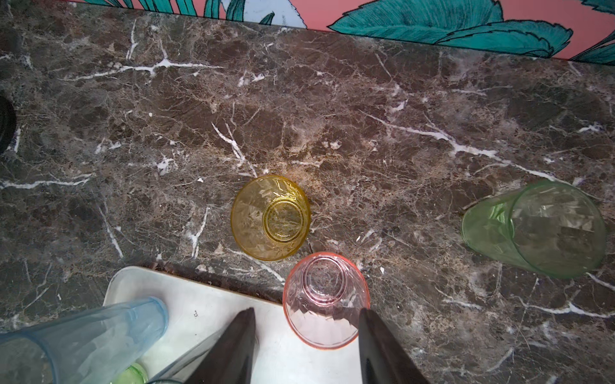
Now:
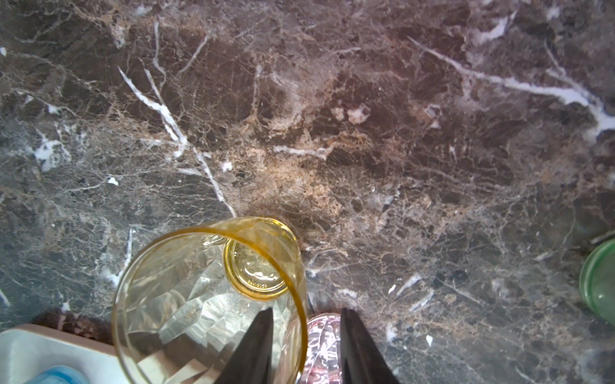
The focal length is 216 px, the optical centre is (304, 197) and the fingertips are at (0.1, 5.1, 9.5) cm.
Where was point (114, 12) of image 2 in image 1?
[212, 97]
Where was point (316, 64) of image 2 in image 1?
[314, 121]
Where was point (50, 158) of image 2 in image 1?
[165, 168]
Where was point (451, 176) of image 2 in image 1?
[385, 174]
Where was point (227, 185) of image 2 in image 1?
[265, 181]
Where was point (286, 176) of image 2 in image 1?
[298, 176]
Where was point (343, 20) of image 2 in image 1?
[327, 102]
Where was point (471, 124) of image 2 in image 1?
[392, 149]
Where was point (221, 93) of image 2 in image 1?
[265, 135]
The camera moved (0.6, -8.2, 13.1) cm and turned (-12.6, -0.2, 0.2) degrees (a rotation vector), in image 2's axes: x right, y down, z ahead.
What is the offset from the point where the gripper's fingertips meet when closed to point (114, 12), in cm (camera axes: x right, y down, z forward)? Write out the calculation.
Same point in image 1: (212, 97)
Lens distortion: small
With the camera's turn undone = (212, 97) rotated by (12.6, 0.2, -0.2) degrees = (199, 32)
Shift in x = 199 − 114 = 85 px
Pixels from centre = 199 − 304 = -105 px
Depth = (focal length × move right − pixels from centre × move ahead) ÷ shift = (216 × 0.6 − (-105) × 13.1) ÷ 85 = (129.6 − (-1375.5)) ÷ 85 = 1505.1 ÷ 85 = 17.7 cm
Right of the camera ≈ -15.6 cm
Down from the camera ≈ -14.1 cm
Offset = (right, down, depth) − fingertips = (-15.6, -14.1, 17.7) − (0.1, 5.1, 9.5) = (-15.7, -19.2, 8.2) cm
If I closed now, would that point be between the fingertips? no
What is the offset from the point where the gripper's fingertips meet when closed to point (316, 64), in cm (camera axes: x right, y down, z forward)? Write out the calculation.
Same point in image 1: (314, 121)
Lens distortion: small
With the camera's turn undone = (314, 121) rotated by (12.6, 0.2, -0.2) degrees = (316, 62)
Shift in y = 62 − 64 = -2 px, too small to triangulate
Depth by eye ≈ 16.3 cm
Right of the camera ≈ 0.9 cm
Down from the camera ≈ -9.4 cm
Offset = (right, down, depth) − fingertips = (0.9, -9.4, 16.3) − (0.1, 5.1, 9.5) = (0.8, -14.5, 6.8) cm
If I closed now, would that point be between the fingertips? no
